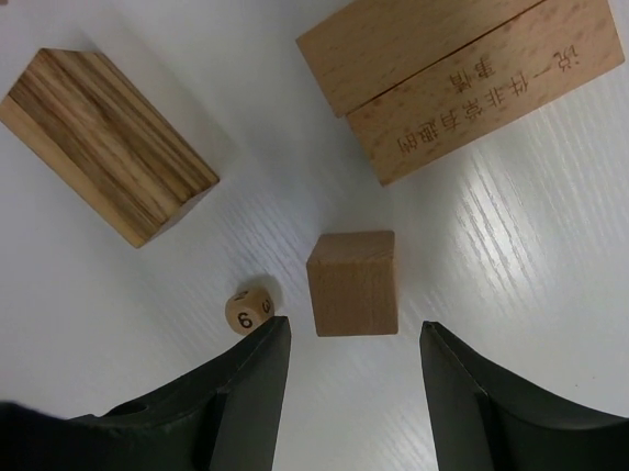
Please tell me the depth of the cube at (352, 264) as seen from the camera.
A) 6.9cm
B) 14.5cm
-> B
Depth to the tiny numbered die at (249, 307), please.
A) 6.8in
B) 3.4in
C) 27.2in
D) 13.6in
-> A
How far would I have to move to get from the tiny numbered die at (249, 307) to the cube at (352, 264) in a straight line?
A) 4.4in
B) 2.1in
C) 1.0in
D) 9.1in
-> B
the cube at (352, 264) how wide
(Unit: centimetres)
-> 3.0cm
